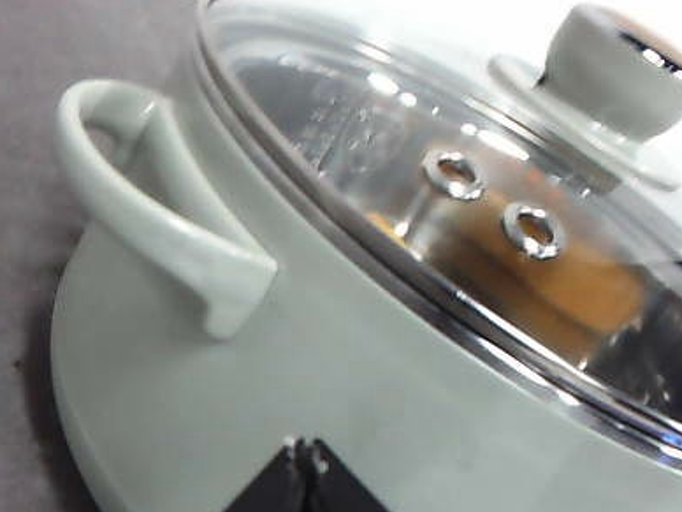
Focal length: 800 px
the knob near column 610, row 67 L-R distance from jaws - 8.7cm right
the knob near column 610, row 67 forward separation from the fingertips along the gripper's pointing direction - 12.3cm
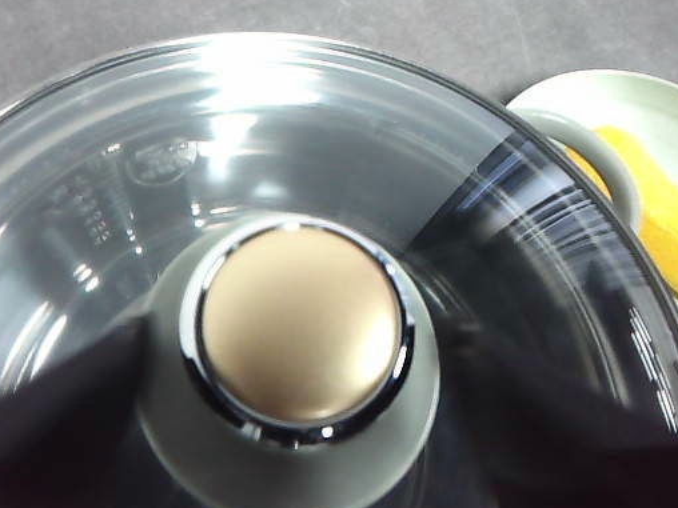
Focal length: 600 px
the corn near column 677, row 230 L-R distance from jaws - 19.8cm right
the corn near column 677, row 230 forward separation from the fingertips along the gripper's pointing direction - 17.9cm
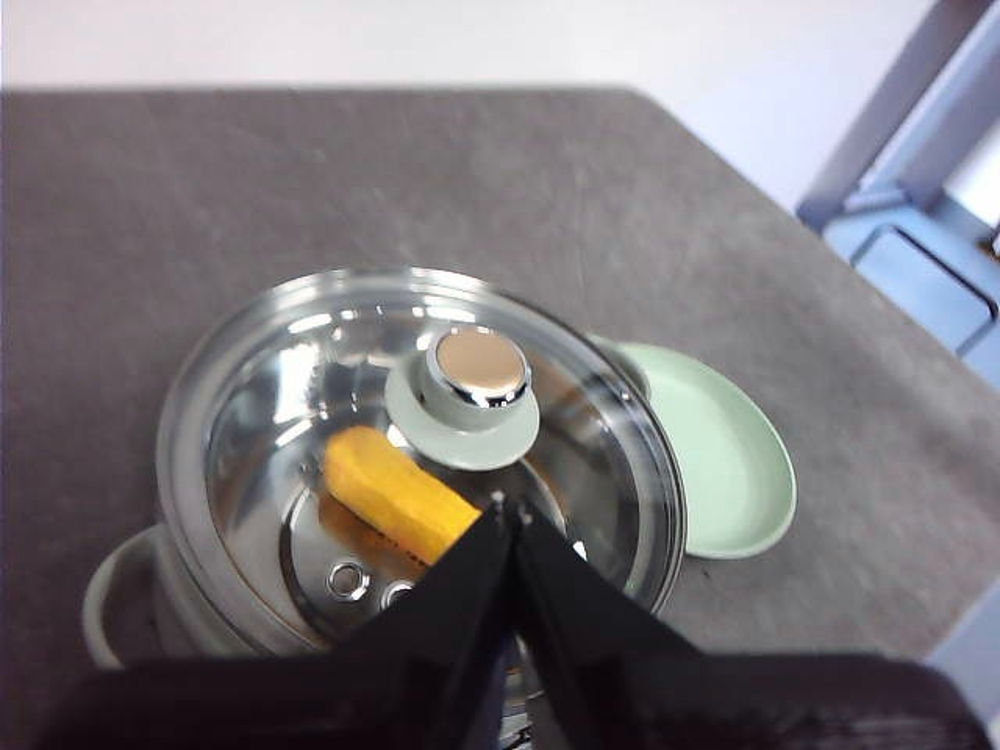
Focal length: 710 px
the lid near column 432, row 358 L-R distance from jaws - 3.3cm left
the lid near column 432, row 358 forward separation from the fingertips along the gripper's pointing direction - 15.8cm
